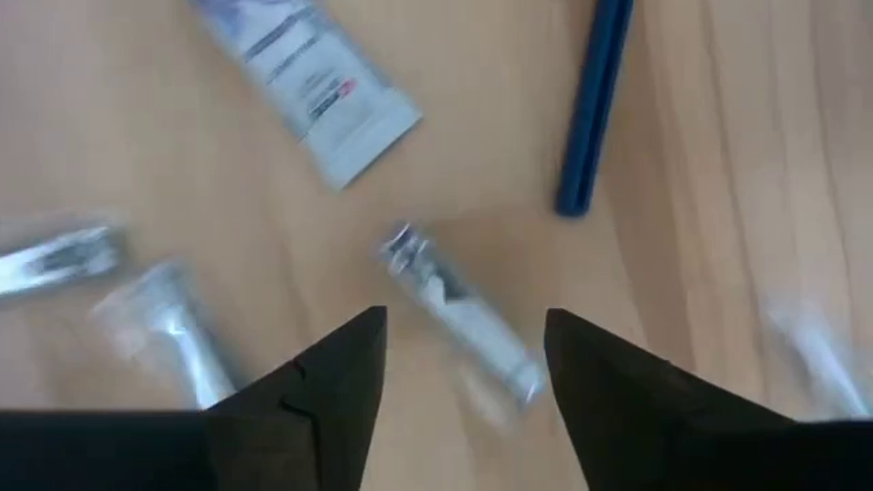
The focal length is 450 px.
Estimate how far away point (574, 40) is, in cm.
15.2
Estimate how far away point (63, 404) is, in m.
0.153
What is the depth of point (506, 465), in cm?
16.6
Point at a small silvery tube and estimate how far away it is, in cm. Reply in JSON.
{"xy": [457, 313], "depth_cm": 15.5}
